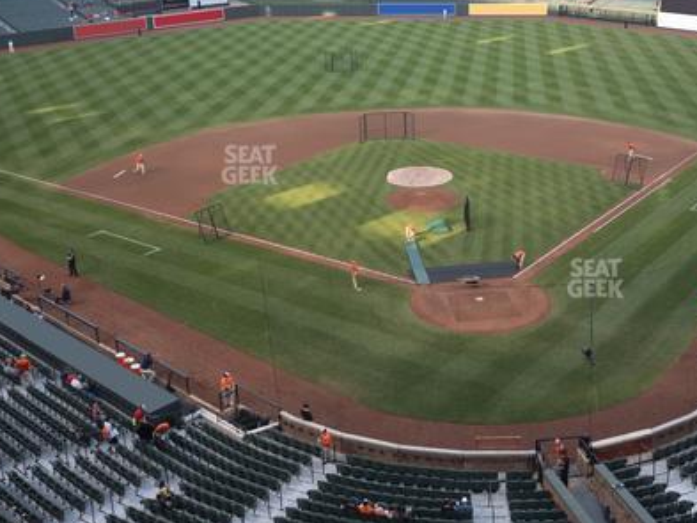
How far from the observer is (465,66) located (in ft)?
207

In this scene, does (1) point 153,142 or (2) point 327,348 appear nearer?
(2) point 327,348

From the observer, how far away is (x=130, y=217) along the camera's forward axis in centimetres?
3887

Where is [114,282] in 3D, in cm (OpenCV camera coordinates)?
(-839, 73, 3276)

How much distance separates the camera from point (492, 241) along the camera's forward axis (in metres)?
33.7

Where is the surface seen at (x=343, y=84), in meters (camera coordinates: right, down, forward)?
(-0.36, -12.03, 59.27)

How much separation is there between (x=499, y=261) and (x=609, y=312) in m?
4.96

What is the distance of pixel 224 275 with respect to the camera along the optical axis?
32637mm

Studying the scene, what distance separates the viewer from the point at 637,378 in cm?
2492

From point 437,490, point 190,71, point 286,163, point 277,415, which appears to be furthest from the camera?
point 190,71

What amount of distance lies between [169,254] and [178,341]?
22.9ft

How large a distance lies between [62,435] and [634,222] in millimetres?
23359

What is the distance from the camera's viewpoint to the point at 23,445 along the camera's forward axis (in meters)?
20.4

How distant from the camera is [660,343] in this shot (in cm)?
2647

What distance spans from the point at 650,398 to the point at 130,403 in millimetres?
13745

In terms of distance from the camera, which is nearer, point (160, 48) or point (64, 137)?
point (64, 137)

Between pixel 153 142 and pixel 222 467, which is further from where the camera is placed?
pixel 153 142

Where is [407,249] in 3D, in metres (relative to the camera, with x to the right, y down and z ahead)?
(2.21, -0.47, 33.11)

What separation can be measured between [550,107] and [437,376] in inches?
1237

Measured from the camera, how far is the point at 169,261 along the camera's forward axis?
3418cm

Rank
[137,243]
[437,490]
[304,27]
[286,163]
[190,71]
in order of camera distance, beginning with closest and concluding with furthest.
[437,490] → [137,243] → [286,163] → [190,71] → [304,27]

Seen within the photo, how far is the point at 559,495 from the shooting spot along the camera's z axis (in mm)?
18722

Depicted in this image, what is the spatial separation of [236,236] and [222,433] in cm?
1422
